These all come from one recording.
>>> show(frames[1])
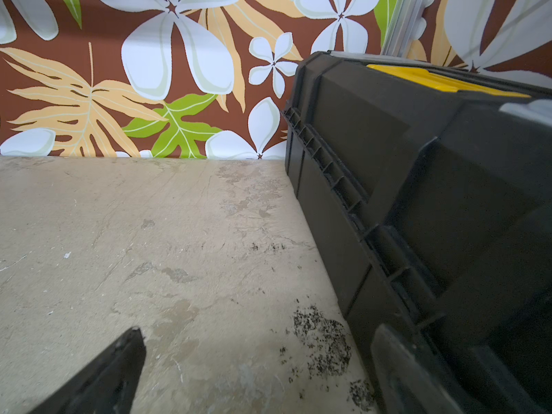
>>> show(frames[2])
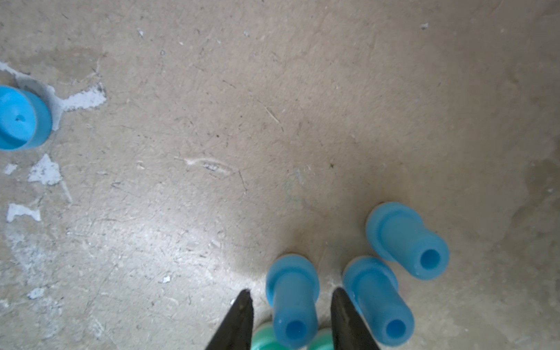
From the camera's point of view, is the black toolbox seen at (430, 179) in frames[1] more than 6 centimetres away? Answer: yes
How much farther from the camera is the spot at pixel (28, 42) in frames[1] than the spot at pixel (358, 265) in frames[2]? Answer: 21.4 centimetres
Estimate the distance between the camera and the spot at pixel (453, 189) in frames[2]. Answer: approximately 11.9 centimetres
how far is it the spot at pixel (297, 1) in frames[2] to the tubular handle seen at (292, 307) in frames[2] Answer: approximately 12.5 centimetres
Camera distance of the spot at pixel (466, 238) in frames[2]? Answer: approximately 12.3 centimetres
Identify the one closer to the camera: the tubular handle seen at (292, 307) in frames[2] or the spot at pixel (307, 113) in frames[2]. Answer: the tubular handle seen at (292, 307) in frames[2]
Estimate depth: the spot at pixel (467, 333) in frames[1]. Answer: approximately 10.1 centimetres
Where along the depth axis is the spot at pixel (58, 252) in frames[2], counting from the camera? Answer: approximately 12.3 centimetres
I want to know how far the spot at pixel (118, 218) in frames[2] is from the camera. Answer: approximately 12.1 centimetres
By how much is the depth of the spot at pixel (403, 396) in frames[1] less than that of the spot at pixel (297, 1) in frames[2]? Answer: 2.3 centimetres
